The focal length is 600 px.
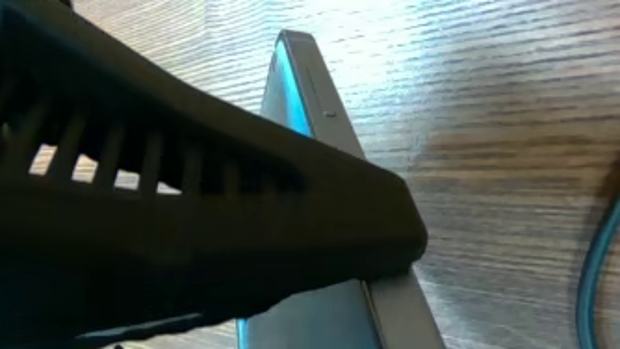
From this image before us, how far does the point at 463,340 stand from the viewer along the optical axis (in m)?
0.181

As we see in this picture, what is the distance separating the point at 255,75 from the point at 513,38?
0.105 metres

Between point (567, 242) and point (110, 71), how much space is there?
0.426 feet

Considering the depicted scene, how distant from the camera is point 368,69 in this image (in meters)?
0.203

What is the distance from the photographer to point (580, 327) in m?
0.158

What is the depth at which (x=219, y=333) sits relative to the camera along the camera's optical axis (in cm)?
25.5

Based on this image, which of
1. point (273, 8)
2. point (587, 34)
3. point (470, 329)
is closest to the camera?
point (587, 34)

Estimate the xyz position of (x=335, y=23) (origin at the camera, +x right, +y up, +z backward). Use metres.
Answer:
(0.008, 0.053, -0.213)

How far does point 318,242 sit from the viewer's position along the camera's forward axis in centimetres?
6.8

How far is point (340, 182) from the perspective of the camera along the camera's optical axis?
7.7 centimetres

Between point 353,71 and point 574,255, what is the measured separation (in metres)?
0.090

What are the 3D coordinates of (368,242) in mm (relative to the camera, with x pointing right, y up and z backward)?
(7, -8, -73)

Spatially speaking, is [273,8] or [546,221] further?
[273,8]

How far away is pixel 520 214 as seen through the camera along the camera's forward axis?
169mm

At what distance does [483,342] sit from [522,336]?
0.038 feet

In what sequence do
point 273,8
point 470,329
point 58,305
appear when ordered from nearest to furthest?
point 58,305
point 470,329
point 273,8

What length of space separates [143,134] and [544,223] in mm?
123

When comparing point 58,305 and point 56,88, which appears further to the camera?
point 56,88

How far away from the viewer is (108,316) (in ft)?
0.183

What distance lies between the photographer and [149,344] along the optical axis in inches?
11.49

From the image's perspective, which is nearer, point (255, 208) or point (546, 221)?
point (255, 208)

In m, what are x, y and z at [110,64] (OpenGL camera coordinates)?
(-0.025, 0.014, -0.074)

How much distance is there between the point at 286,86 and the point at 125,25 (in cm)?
20.9
